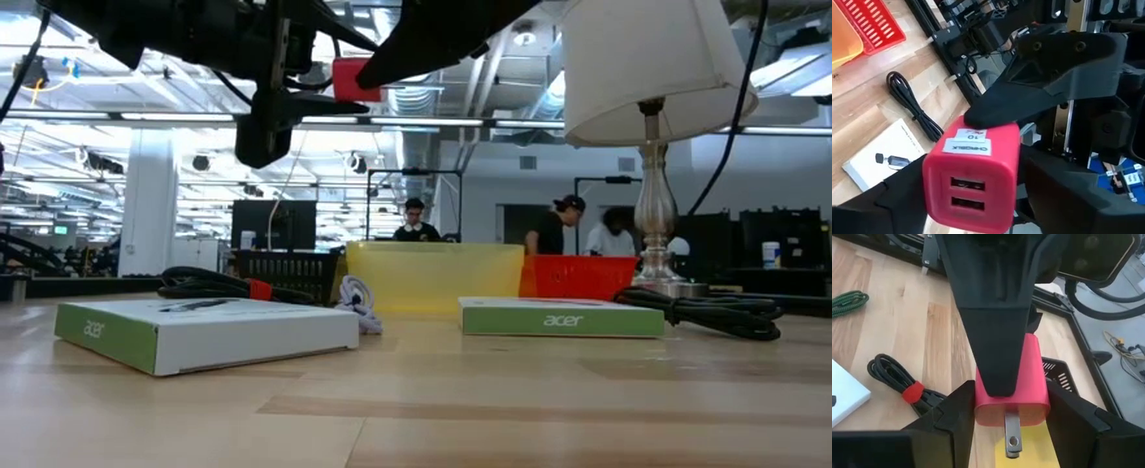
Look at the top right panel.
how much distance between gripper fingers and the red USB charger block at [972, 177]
3 centimeters.

